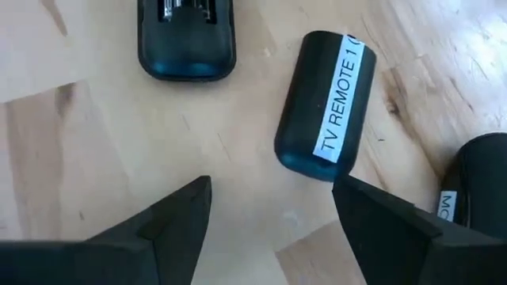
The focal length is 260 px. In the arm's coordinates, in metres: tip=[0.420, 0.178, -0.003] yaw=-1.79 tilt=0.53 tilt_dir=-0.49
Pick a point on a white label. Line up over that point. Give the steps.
White label: at (326, 150)
Spot straight below the gripper: (273, 186)
Error right in the picture ≈ 0.022 m
Error up in the picture ≈ 0.016 m
Picture right, in the arm's axes = (cos(yaw), sin(yaw)) = (cos(-1.79), sin(-1.79)) = (-0.217, -0.976)
Picture up, in the arm's axes = (-sin(yaw), cos(yaw)) = (0.976, -0.217)
Move = error right × picture right + error up × picture up = 0.022 × (-0.217, -0.976) + 0.016 × (0.976, -0.217) = (0.011, -0.025) m
Goal = tip + move = (0.420, 0.178) + (0.011, -0.025) = (0.431, 0.153) m
Length of the move = √(0.011² + (-0.025)²) = 0.027 m
Lined up before the move (within 0.02 m)? 0.027 ≥ 0.02, so no
